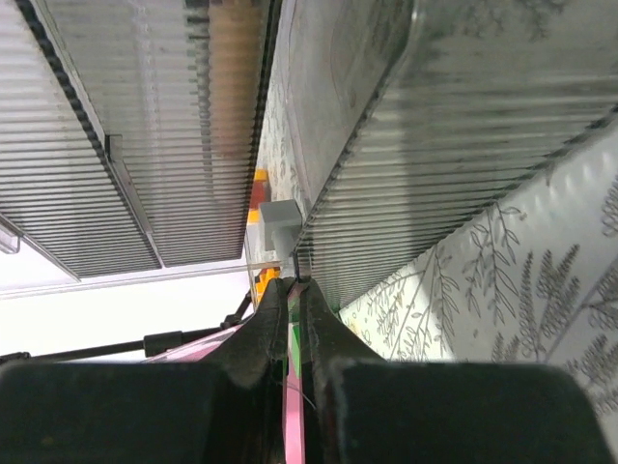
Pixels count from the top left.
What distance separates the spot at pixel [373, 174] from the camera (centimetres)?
9.9 cm
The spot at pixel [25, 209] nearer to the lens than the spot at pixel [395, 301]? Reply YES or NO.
YES
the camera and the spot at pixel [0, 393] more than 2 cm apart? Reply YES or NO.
YES
